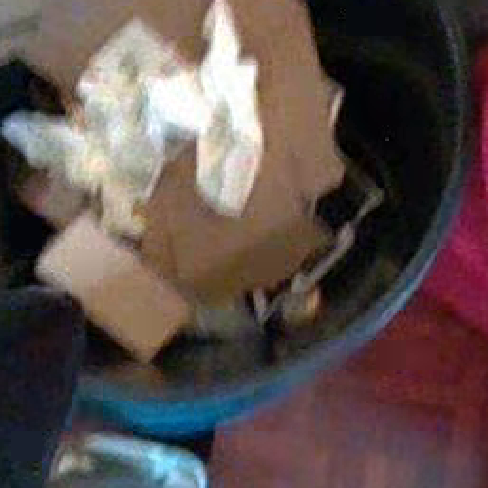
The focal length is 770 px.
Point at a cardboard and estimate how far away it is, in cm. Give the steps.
Position in the image: (122, 297)
Edges: (55, 237), (172, 336)
Size in the image = √((172 − 55)² + (336 − 237)²) = 153 px
Real size ≈ 8.1 cm
Distance = focal length × real size / size in the image = 770 × 8.1 / 153 = 40.8 cm
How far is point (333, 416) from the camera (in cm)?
62.8
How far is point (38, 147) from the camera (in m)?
0.463
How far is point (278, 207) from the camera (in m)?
0.434
